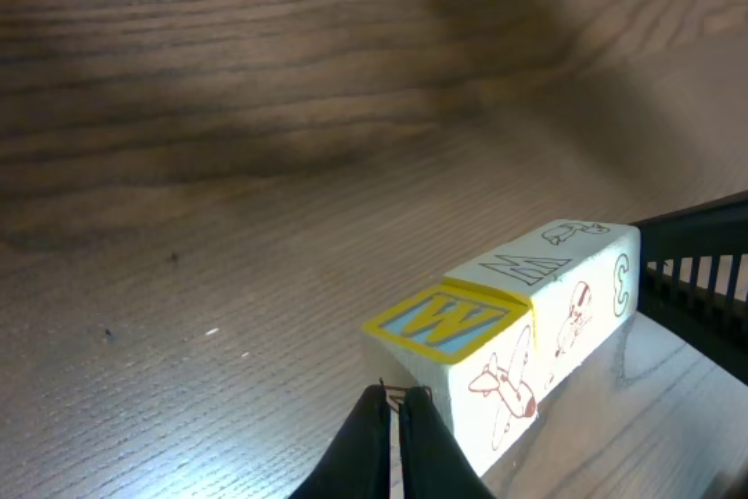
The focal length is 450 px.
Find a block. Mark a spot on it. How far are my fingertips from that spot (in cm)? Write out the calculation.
Where the fingertips would meet: at (392, 409), depth ≈ 9.5 cm
Block: at (486, 338), depth ≈ 9.3 cm
Forward = object depth - fingertip depth = 9.3 - 9.5 = -0.2 cm
Right of the fingertips ≈ 1.9 cm
Down from the fingertips ≈ -1.6 cm
Total distance = √(forward² + right² + down²) = √((-0.2)² + 1.9² + (-1.6)²) = 2.5 cm
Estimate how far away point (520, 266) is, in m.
0.12
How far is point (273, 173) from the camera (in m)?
0.21
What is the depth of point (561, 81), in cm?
32.9
